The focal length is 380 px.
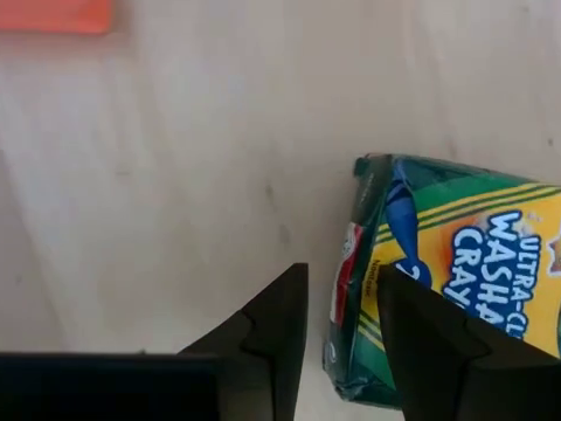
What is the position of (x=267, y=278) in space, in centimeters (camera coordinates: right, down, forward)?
(-0.4, 2.3, 12.5)

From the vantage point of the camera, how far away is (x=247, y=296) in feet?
0.410

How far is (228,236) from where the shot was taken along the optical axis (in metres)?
0.124

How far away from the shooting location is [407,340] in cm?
7.9

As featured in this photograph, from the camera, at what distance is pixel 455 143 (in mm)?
127

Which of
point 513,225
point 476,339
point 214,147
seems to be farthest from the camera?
point 214,147

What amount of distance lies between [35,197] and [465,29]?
0.150 m

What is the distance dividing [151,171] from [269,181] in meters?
0.037

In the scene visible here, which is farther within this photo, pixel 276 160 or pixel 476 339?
pixel 276 160

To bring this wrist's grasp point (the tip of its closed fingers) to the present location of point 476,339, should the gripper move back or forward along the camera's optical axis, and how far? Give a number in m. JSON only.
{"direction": "back", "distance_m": 0.047}

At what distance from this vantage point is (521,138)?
0.128m

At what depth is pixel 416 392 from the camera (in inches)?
2.94

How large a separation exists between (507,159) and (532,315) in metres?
0.055

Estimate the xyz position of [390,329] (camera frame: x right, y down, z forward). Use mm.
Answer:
(27, 29, 89)

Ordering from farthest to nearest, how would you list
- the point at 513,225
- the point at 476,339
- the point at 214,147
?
the point at 214,147, the point at 513,225, the point at 476,339

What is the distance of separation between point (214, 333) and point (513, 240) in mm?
86

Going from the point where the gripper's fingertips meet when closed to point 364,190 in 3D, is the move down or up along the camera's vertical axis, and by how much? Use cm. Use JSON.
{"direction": "up", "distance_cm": 2.7}

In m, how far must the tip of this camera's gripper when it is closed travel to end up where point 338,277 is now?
0.006

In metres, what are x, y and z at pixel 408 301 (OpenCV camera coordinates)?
(0.028, 0.019, 0.079)

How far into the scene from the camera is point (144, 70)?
12.0 centimetres

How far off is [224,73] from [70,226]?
6.8 centimetres

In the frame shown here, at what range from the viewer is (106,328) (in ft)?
0.402

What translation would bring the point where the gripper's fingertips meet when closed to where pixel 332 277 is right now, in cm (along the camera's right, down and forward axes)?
(0.0, 0.2, 1.8)

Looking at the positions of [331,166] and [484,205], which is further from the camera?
[331,166]

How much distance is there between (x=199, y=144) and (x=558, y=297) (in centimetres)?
11.7

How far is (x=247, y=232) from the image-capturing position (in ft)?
0.407
